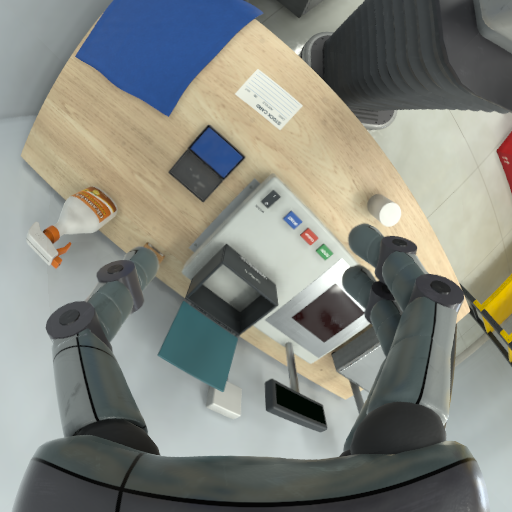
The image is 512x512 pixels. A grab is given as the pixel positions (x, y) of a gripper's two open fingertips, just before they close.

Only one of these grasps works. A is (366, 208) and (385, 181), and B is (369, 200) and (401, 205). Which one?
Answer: B

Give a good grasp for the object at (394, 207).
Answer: [[375, 223], [393, 197]]

